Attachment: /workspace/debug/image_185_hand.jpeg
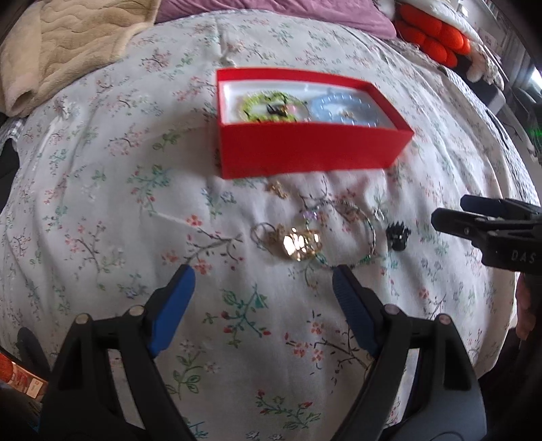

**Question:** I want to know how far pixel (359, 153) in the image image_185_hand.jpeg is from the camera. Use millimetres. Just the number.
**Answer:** 169

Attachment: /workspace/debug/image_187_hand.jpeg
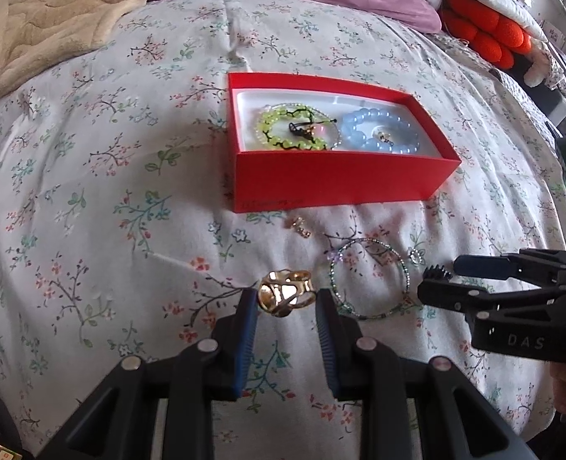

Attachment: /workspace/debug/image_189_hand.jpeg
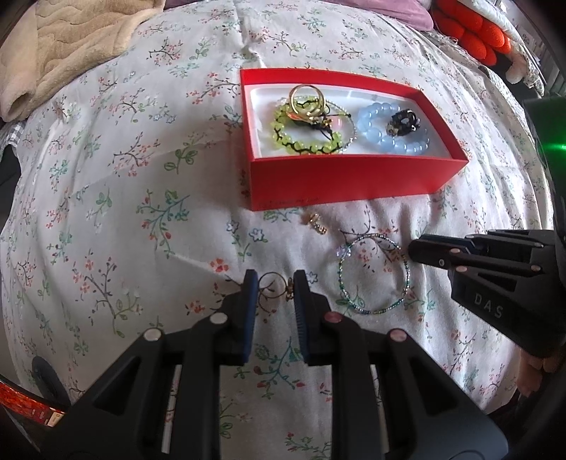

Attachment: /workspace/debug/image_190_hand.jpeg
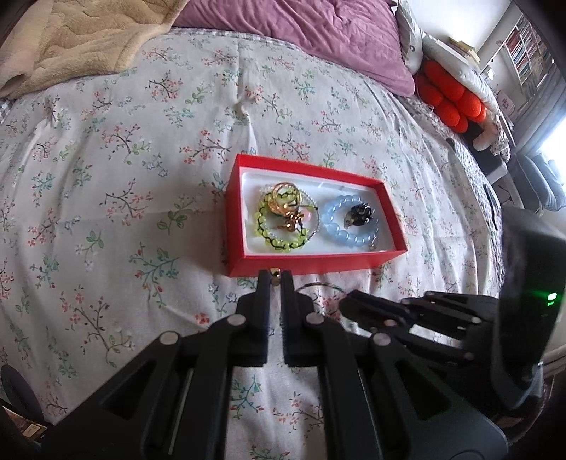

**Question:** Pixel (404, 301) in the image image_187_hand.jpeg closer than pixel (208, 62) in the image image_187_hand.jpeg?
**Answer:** Yes.

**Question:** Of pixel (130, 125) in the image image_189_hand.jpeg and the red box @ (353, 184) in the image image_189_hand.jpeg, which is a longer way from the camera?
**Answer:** pixel (130, 125) in the image image_189_hand.jpeg

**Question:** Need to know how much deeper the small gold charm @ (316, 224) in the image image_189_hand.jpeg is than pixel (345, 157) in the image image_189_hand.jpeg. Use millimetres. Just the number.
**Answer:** 46

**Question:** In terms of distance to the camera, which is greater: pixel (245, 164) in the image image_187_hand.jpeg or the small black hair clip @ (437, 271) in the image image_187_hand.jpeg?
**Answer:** small black hair clip @ (437, 271) in the image image_187_hand.jpeg

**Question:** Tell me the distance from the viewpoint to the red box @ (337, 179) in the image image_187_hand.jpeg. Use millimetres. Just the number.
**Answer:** 163

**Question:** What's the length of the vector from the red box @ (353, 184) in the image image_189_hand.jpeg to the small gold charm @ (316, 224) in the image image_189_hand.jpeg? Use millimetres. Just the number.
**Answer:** 39

